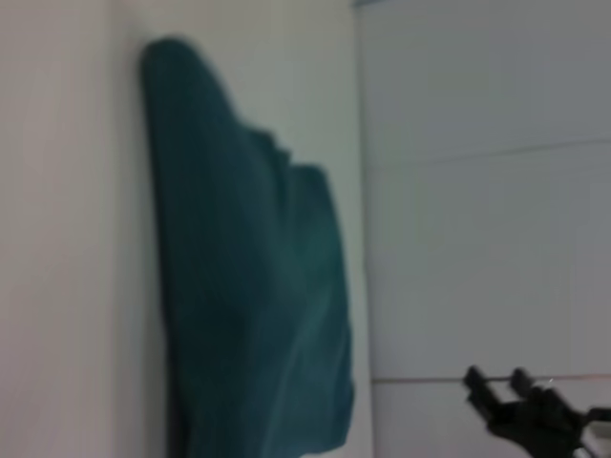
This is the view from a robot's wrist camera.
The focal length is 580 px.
Please tell me the depth of pixel <136, 442> as seen from the camera.
Roughly 0.251m
Please tell me the depth of the dark teal slab at <248, 296> as seen from the camera.
Roughly 0.276m
Please tell me the depth of pixel <117, 73> as seen from the camera.
Roughly 0.267m
Please tell me the depth of pixel <90, 121> as seen from the camera.
Roughly 0.242m
Please tell me the depth of pixel <511, 343> as seen from the camera.
Roughly 0.851m
